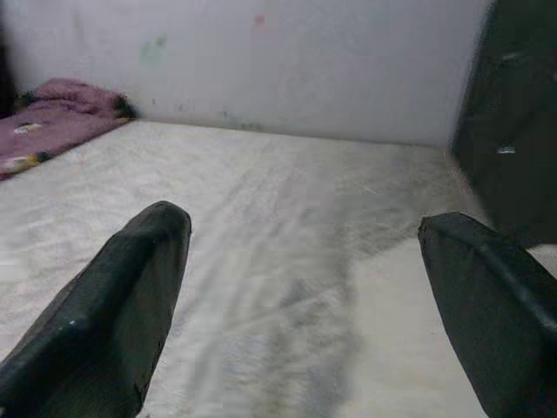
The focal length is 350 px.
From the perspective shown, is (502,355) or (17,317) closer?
(502,355)

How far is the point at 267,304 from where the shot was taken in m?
0.613

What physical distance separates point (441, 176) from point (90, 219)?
0.943m

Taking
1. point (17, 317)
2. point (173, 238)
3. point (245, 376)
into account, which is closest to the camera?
point (173, 238)

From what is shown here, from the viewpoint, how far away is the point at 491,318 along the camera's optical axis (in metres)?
0.070

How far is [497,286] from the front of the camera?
68mm

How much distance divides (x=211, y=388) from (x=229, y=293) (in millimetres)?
178

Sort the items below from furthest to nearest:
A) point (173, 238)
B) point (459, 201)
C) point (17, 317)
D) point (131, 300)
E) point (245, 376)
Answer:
point (459, 201), point (17, 317), point (245, 376), point (173, 238), point (131, 300)

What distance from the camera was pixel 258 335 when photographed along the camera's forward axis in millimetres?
557

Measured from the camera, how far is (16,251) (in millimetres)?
735

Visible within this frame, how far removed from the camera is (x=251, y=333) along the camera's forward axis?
0.560 metres

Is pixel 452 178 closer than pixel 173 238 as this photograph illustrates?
No

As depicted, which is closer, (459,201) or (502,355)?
(502,355)

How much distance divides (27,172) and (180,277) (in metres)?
1.204

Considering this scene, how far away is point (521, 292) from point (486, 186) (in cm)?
91.2

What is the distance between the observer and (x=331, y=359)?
52.5cm

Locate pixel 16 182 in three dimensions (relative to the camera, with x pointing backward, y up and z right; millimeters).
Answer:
(-998, 60, -743)

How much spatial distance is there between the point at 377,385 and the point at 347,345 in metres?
0.189

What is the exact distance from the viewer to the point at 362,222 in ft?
2.728

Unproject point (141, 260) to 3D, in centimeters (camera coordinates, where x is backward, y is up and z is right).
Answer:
(-6.8, -1.1, -2.6)

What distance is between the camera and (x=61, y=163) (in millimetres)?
1103

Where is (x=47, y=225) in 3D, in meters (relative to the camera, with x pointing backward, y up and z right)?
(-0.813, -0.049, -0.534)

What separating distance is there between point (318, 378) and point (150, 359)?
48.3 centimetres
